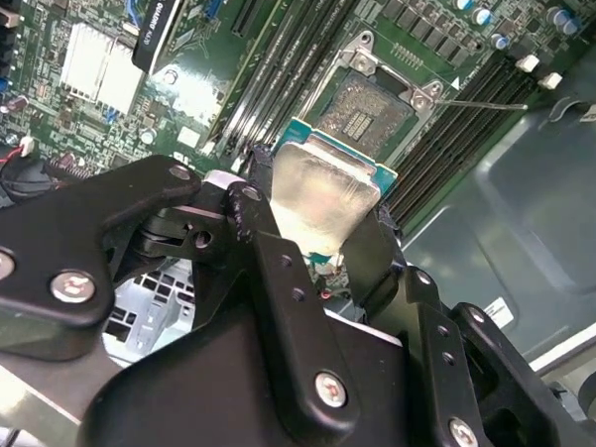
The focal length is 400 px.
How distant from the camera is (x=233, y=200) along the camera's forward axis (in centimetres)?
10.7

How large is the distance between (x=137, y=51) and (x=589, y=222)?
23.2 cm

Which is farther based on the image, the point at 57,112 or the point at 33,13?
the point at 57,112

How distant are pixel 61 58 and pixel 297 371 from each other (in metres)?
0.264

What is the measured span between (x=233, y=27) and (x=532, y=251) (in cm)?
20.9

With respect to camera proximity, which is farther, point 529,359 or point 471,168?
point 471,168

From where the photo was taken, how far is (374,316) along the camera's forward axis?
0.389 ft

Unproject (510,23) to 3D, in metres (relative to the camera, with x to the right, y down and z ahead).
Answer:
(0.123, -0.116, 0.228)

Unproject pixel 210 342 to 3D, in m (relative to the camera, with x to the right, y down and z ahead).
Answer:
(-0.015, 0.020, 0.067)

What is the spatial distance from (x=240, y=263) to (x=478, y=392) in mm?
69

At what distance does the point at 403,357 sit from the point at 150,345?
0.833 feet

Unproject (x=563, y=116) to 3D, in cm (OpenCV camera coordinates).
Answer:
(16.2, -6.5, 24.0)

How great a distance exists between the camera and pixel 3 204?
0.938ft

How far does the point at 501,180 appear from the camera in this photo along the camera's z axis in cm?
26.2

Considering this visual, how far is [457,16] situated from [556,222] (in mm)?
130

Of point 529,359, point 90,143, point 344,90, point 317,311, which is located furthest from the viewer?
point 90,143

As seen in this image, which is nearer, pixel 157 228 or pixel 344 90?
pixel 157 228

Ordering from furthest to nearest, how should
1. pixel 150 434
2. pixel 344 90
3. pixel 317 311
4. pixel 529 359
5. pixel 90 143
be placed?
1. pixel 90 143
2. pixel 344 90
3. pixel 529 359
4. pixel 317 311
5. pixel 150 434

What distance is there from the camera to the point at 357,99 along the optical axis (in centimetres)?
25.4

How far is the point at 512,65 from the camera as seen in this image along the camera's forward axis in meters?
0.238

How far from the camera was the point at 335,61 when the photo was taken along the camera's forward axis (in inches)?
9.53

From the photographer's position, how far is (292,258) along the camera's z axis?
89 millimetres

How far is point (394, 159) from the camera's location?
0.280 meters
